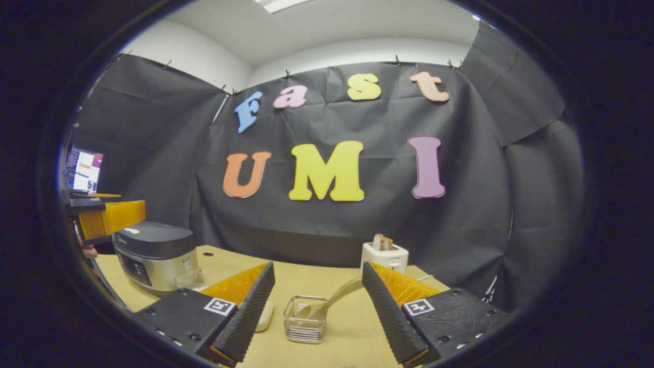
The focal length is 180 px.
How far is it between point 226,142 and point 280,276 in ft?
3.500

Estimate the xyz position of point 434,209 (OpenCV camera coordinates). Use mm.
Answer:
(444, 106, 642)

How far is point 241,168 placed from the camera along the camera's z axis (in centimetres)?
97.8

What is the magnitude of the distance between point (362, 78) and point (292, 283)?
1236 mm

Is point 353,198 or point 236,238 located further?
point 236,238

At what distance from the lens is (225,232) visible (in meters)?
0.885

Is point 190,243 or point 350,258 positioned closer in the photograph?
point 190,243

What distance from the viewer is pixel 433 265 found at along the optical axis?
607mm

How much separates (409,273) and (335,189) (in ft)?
1.705

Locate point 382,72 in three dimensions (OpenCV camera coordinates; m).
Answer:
(0.356, -0.804, 0.891)

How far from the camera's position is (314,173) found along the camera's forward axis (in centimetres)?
82.1

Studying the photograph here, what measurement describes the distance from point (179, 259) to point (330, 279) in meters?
0.528

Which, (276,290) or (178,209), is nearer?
(276,290)

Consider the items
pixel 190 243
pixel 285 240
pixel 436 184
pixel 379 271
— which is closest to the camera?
pixel 379 271

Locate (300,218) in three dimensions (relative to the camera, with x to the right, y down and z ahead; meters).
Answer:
(-0.115, 0.172, 0.782)

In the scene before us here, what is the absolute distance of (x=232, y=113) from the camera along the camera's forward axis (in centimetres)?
121.5

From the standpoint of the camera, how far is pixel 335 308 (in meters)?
0.374

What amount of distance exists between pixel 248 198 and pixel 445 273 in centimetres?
106.1

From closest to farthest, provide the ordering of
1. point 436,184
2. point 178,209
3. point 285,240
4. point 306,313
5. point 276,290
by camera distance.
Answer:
point 306,313 → point 276,290 → point 436,184 → point 285,240 → point 178,209

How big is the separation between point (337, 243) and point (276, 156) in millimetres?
588

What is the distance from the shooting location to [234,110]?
1.221 m

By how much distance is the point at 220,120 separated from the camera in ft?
3.987

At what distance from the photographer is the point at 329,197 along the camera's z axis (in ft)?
2.532
